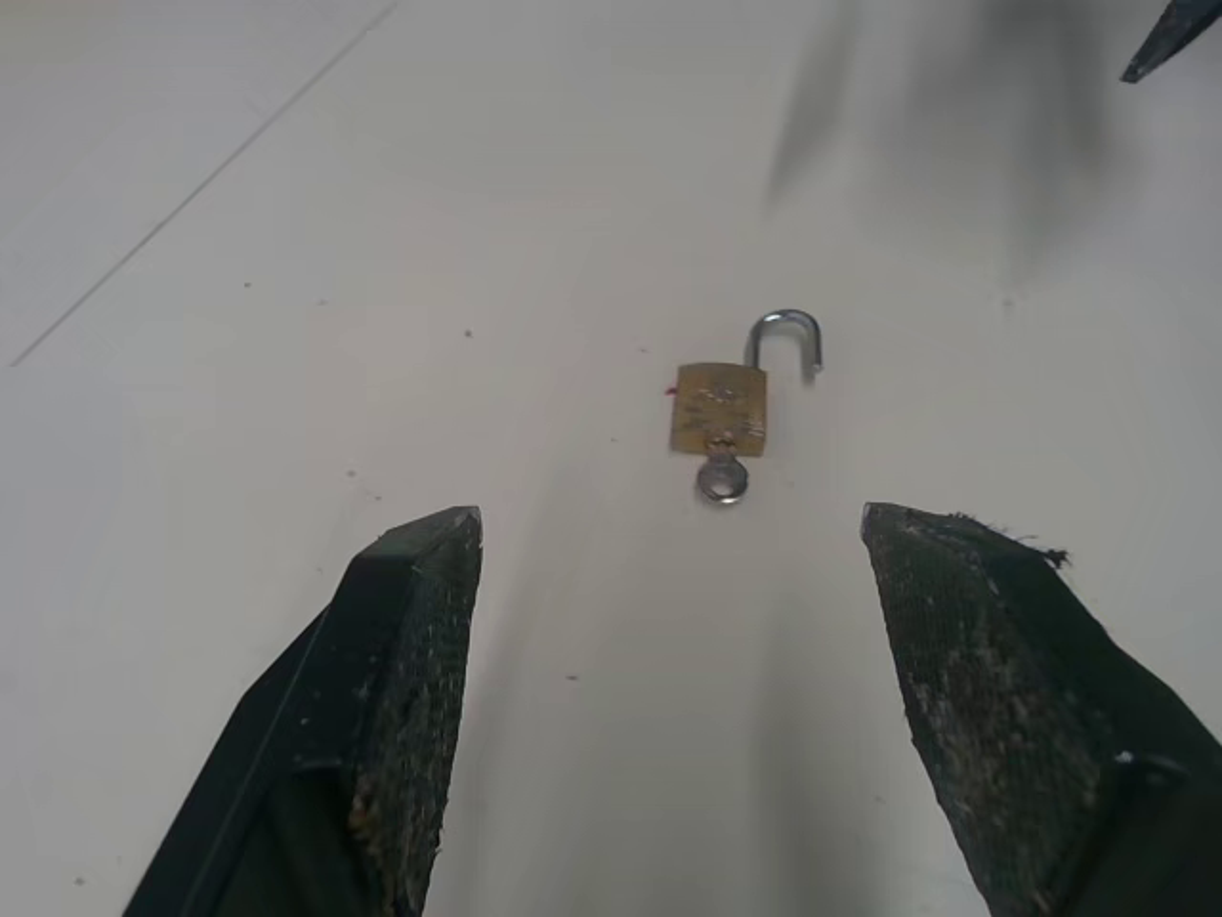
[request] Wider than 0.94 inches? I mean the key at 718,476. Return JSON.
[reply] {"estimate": false}
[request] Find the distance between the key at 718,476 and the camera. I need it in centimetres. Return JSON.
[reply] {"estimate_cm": 19}
